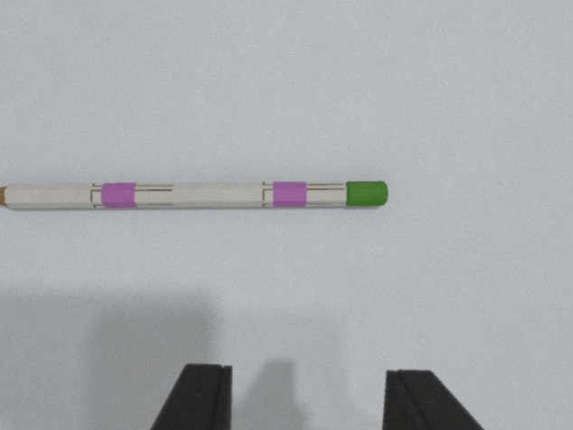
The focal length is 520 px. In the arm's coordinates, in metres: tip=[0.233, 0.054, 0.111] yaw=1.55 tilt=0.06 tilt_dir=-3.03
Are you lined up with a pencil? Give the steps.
Pencil: at (188, 194)
Where the gripper would land: (288, 296)
Gap right in the image ~ -0.034 m
Gap up in the image ~ 0.033 m
Image right, in the arm's axes = (cos(yaw), sin(yaw)) = (cos(1.55), sin(1.55)) = (0.021, 1.000)
Image up, in the arm's axes = (-sin(yaw), cos(yaw)) = (-1.000, 0.021)
Move = gap right * image right + gap up * image up = -0.034 * (0.021, 1.000) + 0.033 * (-1.000, 0.021) = (-0.034, -0.033) m
Goal = tip + move = (0.233, 0.054) + (-0.034, -0.033) = (0.199, 0.021) m
Length of the move = sqrt((-0.034)**2 + (-0.033)**2) = 0.047 m
Lined up (within 0.02 m)? 0.047 >= 0.02, so no
